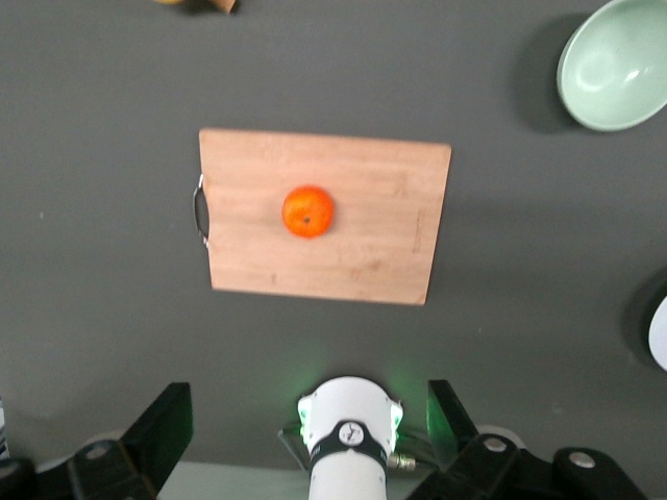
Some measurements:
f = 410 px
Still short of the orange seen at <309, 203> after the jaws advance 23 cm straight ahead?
Yes
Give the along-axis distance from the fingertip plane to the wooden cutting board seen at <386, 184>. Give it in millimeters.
Close to 392 mm.
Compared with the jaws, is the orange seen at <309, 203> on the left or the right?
Left, I think.
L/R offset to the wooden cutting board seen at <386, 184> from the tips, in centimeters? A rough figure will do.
Roughly 8 cm right.
